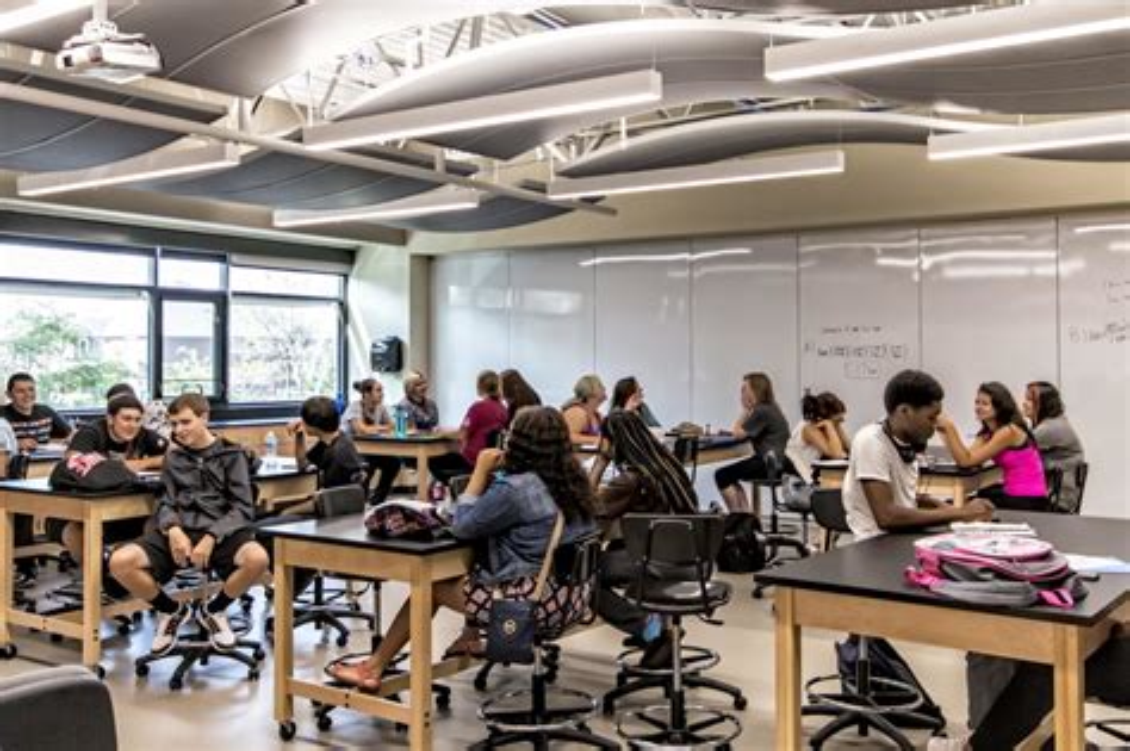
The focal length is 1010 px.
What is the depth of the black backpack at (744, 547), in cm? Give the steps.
Opposite edges: (740, 512), (740, 574)
Actual span ≈ 31.7 cm
Span in pixels = 574 - 512 = 62 px
Depth = focal length × actual span / span in pixels = 1010 × 31.7 / 62 = 516.4 cm
